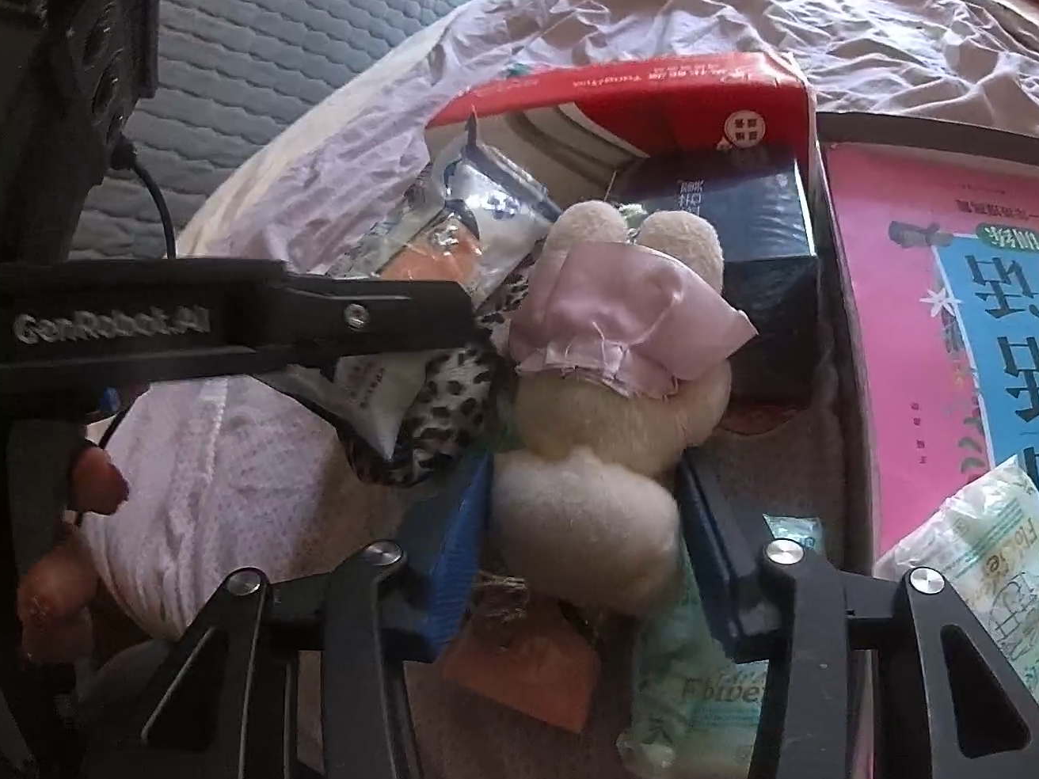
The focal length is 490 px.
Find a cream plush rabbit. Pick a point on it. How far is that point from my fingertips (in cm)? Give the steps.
Where the fingertips would meet: at (592, 467), depth ≈ 12.9 cm
Cream plush rabbit: at (614, 345), depth ≈ 11.0 cm
Ahead = object depth − fingertip depth = 11.0 − 12.9 = -1.9 cm
Right of the fingertips ≈ 0.5 cm
Down from the fingertips ≈ -3.4 cm
Straight-line distance = √(ahead² + right² + down²) = √((-1.9)² + 0.5² + (-3.4)²) = 3.9 cm
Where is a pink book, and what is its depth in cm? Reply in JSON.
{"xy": [900, 298], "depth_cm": 17.2}
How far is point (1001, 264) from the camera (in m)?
0.168
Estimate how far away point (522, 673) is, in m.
0.108
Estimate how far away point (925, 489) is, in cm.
12.4
